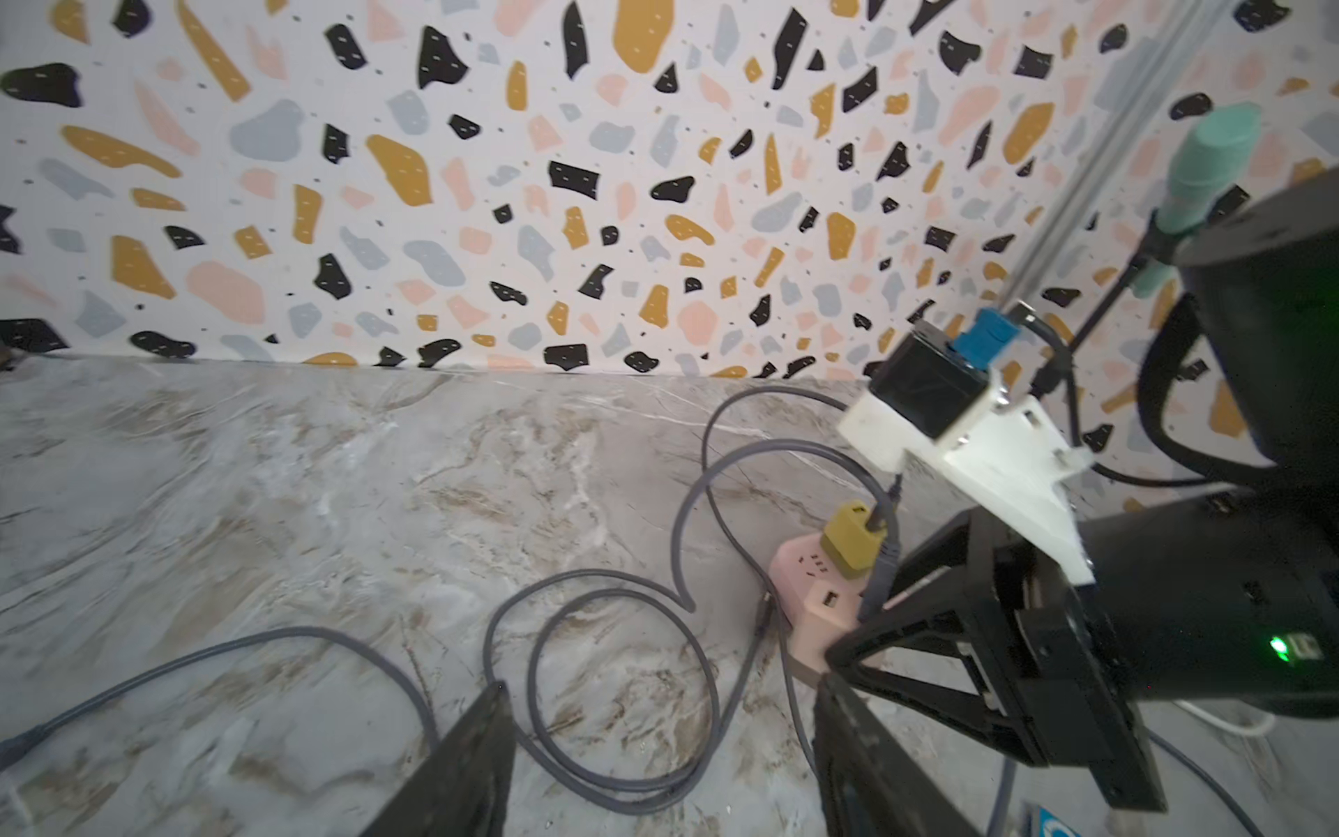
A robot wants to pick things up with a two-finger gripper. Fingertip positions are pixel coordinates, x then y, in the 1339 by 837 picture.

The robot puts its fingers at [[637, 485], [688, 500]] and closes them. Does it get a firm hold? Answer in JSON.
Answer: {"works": false, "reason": "finger_hits_object"}

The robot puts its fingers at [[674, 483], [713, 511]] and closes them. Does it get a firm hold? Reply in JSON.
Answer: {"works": true}

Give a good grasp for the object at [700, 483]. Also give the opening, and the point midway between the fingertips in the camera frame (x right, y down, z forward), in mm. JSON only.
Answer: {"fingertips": [[670, 489], [720, 504]], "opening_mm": 50, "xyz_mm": [33, 56, 454]}

